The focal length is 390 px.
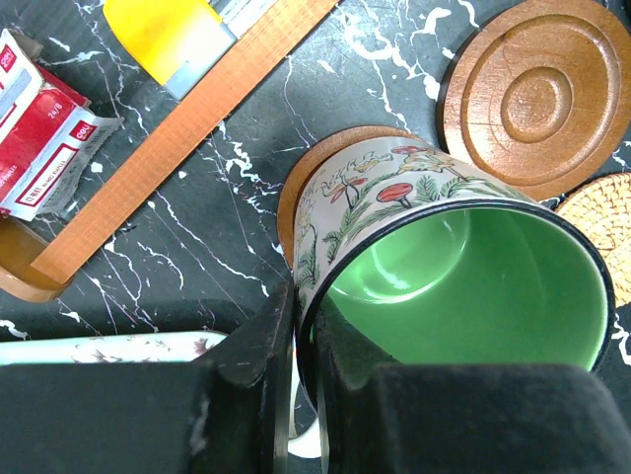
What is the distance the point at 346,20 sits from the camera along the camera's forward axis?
202 millimetres

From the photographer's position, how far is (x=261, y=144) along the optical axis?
0.728ft

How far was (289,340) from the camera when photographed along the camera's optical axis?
0.287ft

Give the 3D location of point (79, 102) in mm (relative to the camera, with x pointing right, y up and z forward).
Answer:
(-108, 65, 180)

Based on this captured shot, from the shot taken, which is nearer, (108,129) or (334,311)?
(334,311)

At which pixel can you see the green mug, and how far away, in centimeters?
[445,268], 19.2 centimeters

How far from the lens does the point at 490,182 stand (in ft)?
0.399

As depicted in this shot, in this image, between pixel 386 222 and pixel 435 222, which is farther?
pixel 435 222

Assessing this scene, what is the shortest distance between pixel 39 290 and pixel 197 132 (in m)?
0.121

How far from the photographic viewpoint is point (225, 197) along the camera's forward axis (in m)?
0.232

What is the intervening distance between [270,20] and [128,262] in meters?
0.164

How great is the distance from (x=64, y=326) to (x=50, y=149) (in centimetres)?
13.1

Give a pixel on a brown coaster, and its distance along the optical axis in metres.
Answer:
(300, 178), 0.218 metres

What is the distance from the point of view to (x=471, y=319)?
16.9cm

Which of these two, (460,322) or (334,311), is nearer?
(334,311)

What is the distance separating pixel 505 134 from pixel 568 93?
0.132ft

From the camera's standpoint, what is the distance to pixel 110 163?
221 millimetres

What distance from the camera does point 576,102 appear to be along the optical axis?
21.5 centimetres

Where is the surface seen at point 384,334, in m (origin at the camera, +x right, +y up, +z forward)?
(0.035, -0.044, 0.180)
